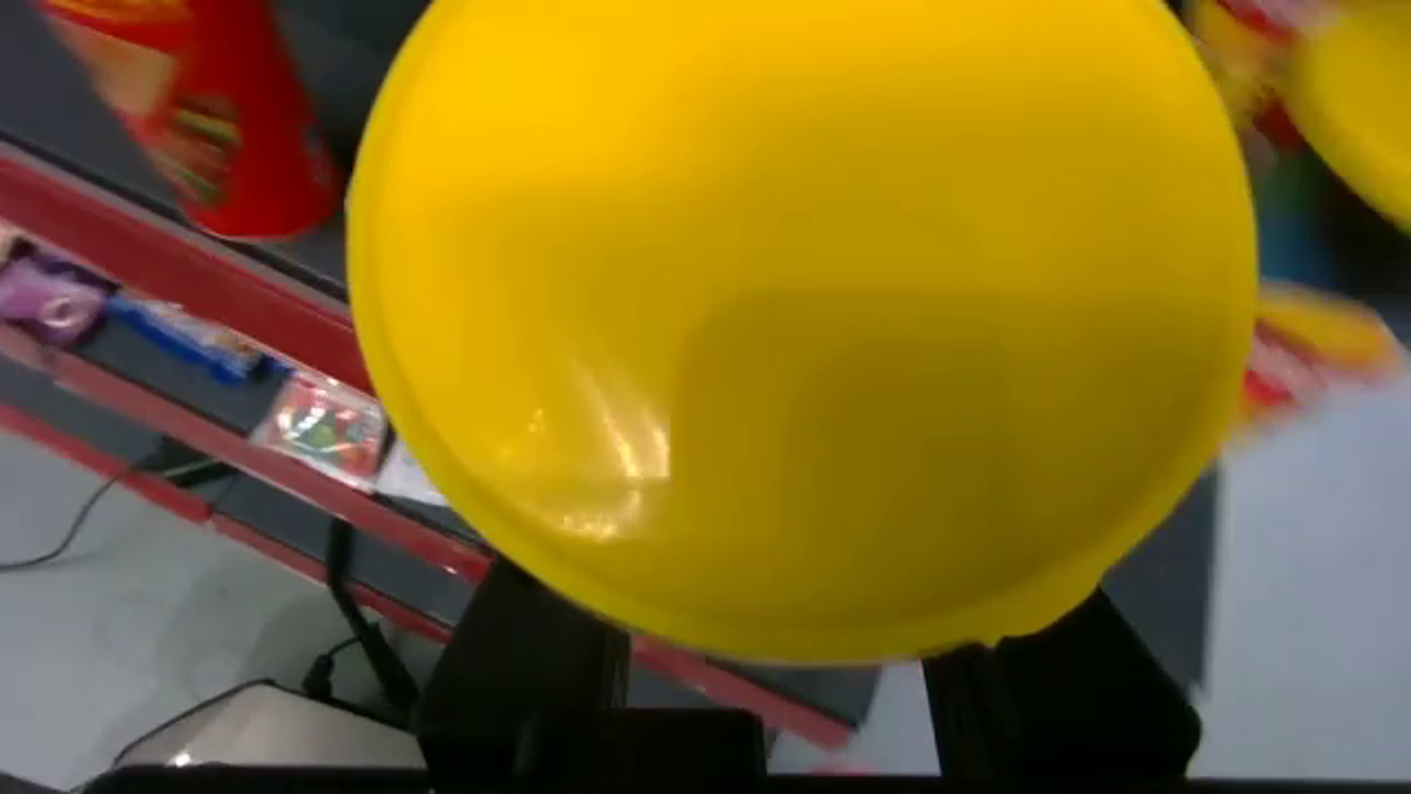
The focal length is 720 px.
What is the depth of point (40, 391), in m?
1.08
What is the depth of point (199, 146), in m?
0.25
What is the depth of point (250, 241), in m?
0.30
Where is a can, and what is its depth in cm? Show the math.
Location: (188, 65)
Edges: (138, 142), (281, 41)
Apparent span = sqrt((281 - 138)**2 + (142 - 41)**2) = 175 px
True span ~ 6.0 cm
Distance from the camera = focal length * true span / apparent span = 720 * 6.0 / 175 = 24.7 cm
